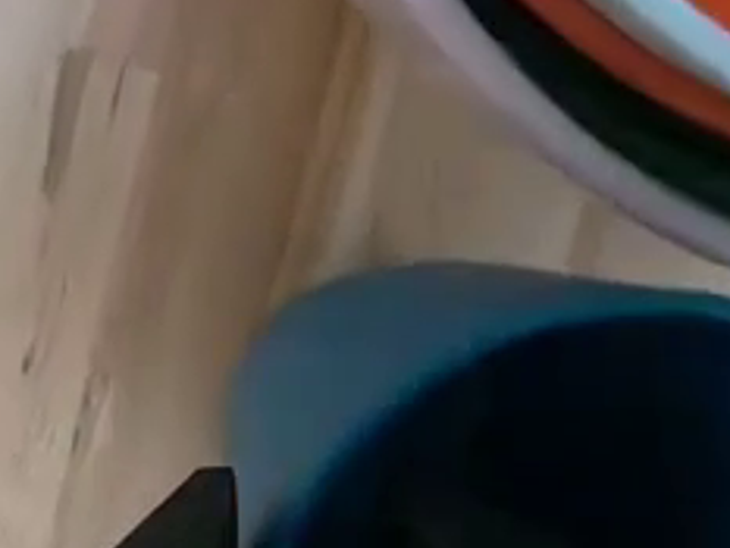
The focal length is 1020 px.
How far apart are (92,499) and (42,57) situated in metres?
0.085

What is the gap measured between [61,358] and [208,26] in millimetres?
68

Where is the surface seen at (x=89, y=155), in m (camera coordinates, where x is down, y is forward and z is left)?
(-0.022, 0.185, 0.051)

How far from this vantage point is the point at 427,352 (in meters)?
0.103

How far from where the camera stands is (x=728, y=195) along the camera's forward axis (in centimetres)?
11.4

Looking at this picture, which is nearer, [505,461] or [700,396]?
[700,396]

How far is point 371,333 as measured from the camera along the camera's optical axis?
0.134 m

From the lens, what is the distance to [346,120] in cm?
19.8

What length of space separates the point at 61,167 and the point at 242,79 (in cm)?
3.8

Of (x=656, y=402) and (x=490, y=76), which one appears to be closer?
(x=490, y=76)

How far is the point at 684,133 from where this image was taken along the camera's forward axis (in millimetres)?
112

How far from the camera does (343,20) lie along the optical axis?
0.638ft

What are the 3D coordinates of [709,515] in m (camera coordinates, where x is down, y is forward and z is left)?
(0.033, 0.141, -0.045)

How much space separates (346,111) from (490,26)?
9.3cm

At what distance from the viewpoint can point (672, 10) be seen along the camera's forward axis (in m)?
0.084

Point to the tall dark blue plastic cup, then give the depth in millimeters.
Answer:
(684, 455), 143 millimeters

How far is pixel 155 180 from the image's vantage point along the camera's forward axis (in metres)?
0.189
